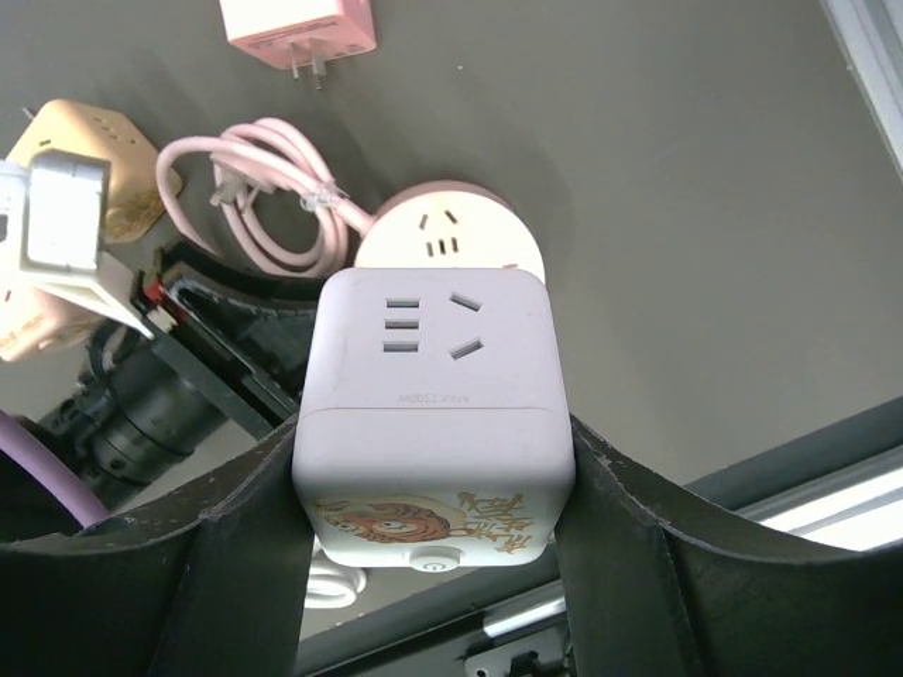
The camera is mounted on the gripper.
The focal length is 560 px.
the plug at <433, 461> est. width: 5.4 cm
